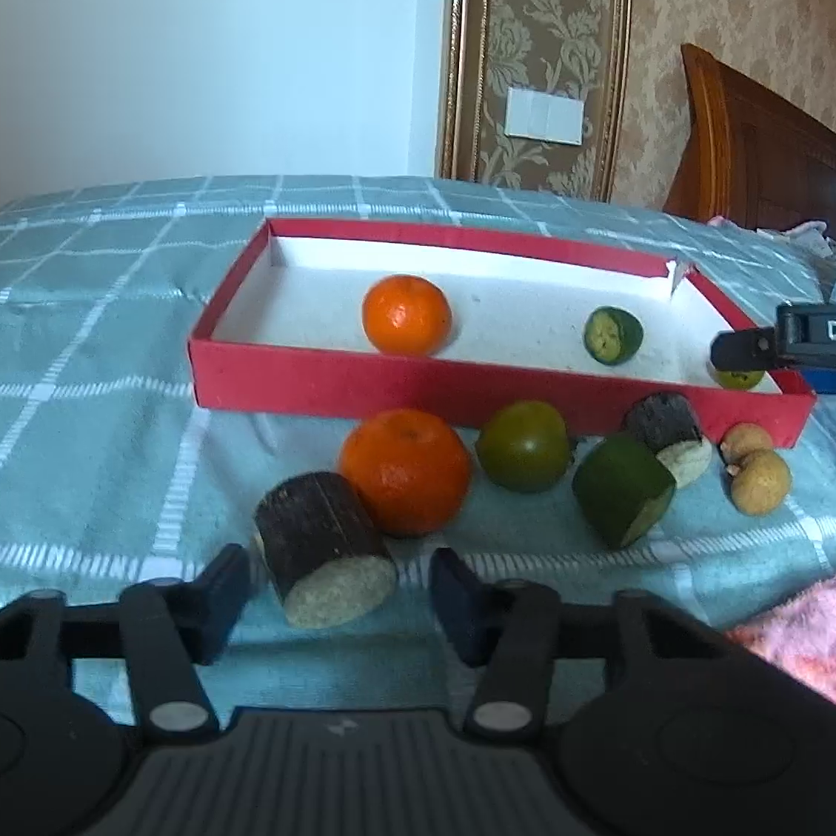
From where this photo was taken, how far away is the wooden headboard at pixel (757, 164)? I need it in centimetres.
Looks like 93.2 centimetres.
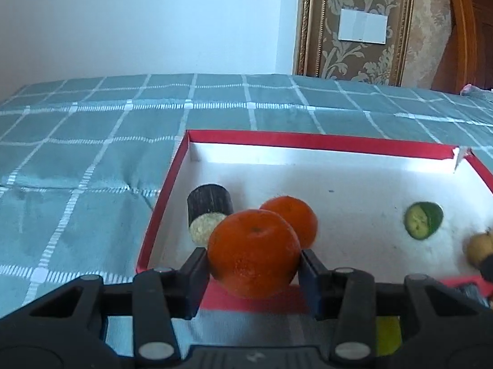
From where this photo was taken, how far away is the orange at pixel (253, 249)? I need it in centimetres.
Looks like 13.0 centimetres.
